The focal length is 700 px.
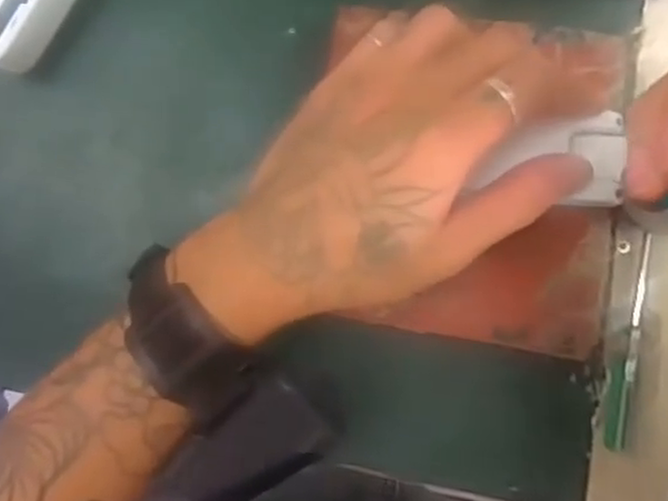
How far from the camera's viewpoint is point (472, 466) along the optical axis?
37.3cm

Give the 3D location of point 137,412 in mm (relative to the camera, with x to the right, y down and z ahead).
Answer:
(-79, 64, 284)

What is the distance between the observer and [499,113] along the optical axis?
0.27 meters

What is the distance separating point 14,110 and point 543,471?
0.32 m

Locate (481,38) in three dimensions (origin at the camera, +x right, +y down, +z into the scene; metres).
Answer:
(0.058, -0.085, 0.286)

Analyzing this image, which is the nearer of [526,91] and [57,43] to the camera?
[526,91]

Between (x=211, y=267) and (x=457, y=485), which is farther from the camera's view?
(x=457, y=485)

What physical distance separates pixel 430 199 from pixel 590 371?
153mm

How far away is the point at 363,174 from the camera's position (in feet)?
0.88

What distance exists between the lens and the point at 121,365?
28.2 centimetres

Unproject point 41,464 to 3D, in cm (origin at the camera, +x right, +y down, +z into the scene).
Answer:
(-11.9, 8.6, 28.4)

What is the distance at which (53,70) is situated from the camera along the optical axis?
353 mm

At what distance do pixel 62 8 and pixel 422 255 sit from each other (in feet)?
0.74

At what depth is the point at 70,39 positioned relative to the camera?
35.0cm

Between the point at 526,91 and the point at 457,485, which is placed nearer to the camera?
the point at 526,91

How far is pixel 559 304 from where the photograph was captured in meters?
0.33

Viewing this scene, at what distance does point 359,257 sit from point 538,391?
14.6 cm

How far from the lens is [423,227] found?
0.894 feet

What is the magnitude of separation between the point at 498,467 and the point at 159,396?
17.7cm

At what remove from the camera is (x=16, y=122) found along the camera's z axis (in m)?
0.35

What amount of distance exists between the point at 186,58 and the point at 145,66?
2.3 cm
